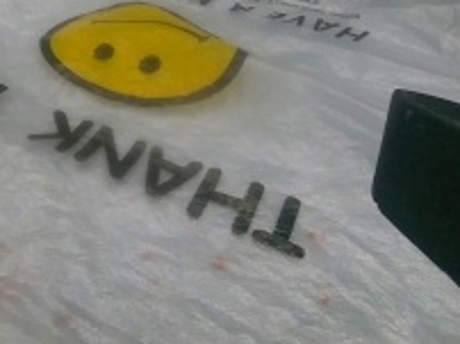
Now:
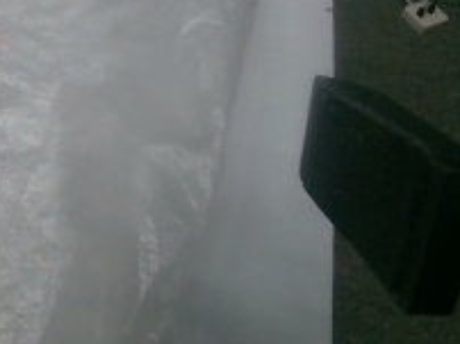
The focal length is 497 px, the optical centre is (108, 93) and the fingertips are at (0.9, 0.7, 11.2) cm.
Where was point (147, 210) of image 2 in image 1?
out of view
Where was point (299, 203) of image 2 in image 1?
out of view
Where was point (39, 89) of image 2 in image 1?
[389, 321]
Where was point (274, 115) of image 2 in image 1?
out of view
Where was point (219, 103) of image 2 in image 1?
out of view
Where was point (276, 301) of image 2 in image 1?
out of view
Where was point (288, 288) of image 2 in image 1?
out of view
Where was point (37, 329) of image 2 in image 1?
out of view
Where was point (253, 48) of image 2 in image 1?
out of view
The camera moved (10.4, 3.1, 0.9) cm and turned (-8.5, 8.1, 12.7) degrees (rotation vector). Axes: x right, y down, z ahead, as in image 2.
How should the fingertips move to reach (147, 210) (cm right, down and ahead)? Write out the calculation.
Match in image 1: out of view, so can't triangulate
Depth by eye: about 14.0 cm
Right of the camera = (x - centre x) * depth / focal length = (147 - 108) * 14.0 / 497 = 1.1 cm
Down from the camera = (y - centre y) * depth / focal length = (210 - 93) * 14.0 / 497 = 3.3 cm
Offset = (right, down, depth) - fingertips = (1.1, 3.3, 14.0) - (0.9, 0.7, 11.2) = (0.2, 2.6, 2.8) cm
Between the fingers? no
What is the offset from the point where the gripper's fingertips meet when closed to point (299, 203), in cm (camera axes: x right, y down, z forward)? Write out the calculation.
Match in image 1: out of view, so can't triangulate
Depth by eye: about 14.4 cm
Right of the camera = (x - centre x) * depth / focal length = (299 - 108) * 14.4 / 497 = 5.5 cm
Down from the camera = (y - centre y) * depth / focal length = (203 - 93) * 14.4 / 497 = 3.2 cm
Offset = (right, down, depth) - fingertips = (5.5, 3.2, 14.4) - (0.9, 0.7, 11.2) = (4.6, 2.5, 3.2) cm
Between the fingers? no
